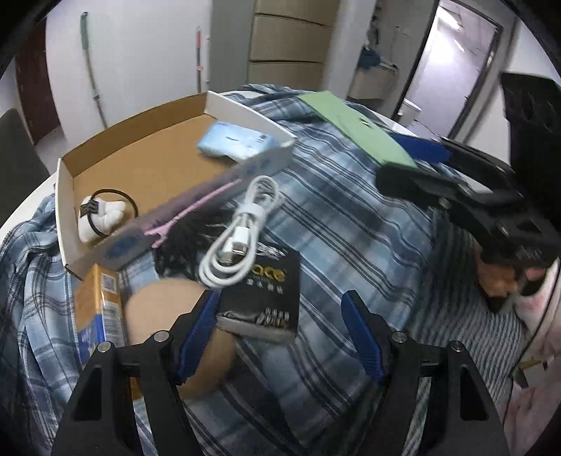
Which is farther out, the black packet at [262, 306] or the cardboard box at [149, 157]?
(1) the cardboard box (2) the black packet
(1) the cardboard box
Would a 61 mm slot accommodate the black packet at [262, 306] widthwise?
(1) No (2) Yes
(2) Yes
